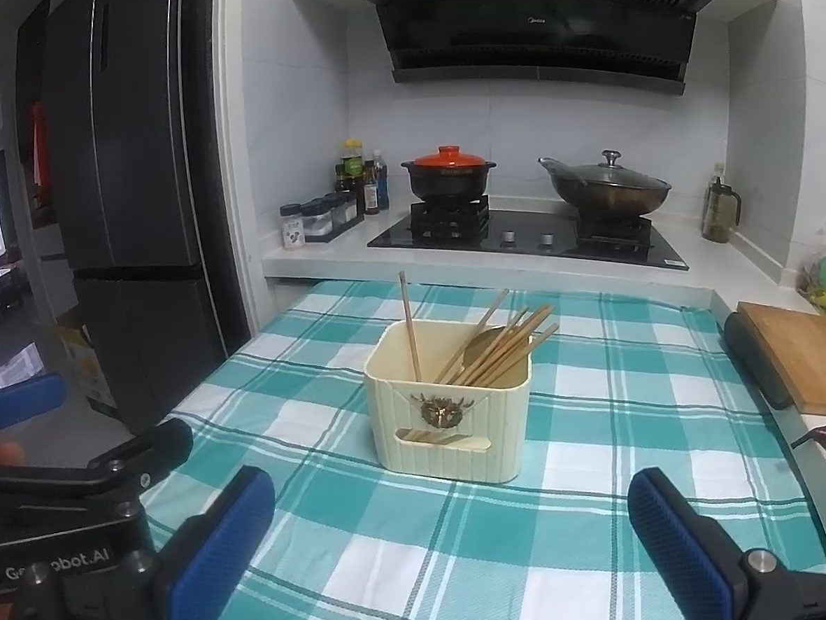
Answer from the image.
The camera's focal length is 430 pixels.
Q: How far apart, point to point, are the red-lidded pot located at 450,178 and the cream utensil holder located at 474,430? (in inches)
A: 31.1
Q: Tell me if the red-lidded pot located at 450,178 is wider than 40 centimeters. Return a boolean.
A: False
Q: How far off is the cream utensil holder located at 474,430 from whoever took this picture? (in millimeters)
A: 406
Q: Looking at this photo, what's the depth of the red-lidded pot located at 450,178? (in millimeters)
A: 1022
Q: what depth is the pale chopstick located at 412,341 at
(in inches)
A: 19.4
